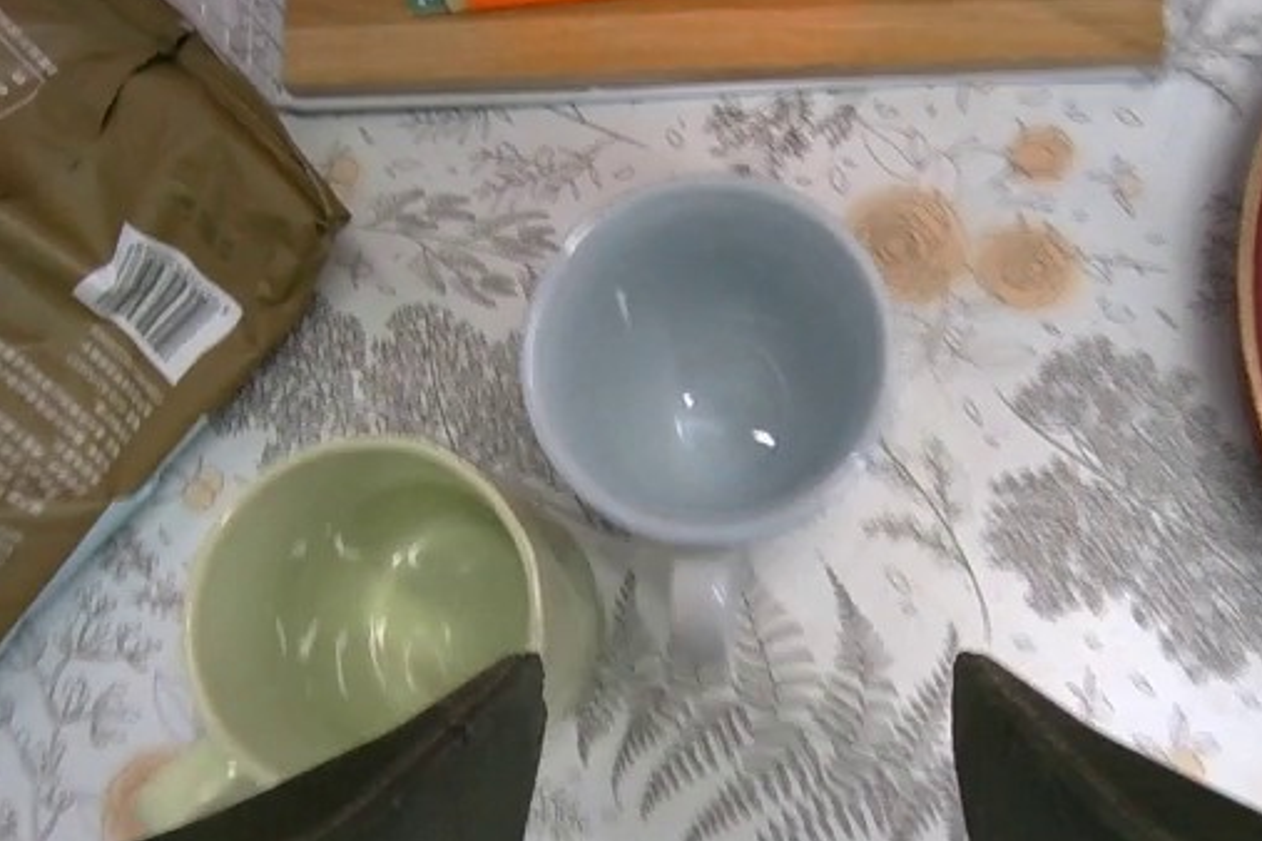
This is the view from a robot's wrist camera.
### Can you tell how far the brown bag at [148, 225] is from the camera?
A. 57cm
B. 108cm
C. 30cm
C

### distance from camera to the mug at [708, 324]?
A. 27cm
B. 201cm
C. 52cm
D. 103cm
A

### I need the width of the mug at [708, 324].
A. 40cm
B. 24cm
C. 14cm
D. 8cm
D

### how far the brown bag at [148, 225] from the mug at [708, 324]
A. 37cm
B. 26cm
C. 18cm
C

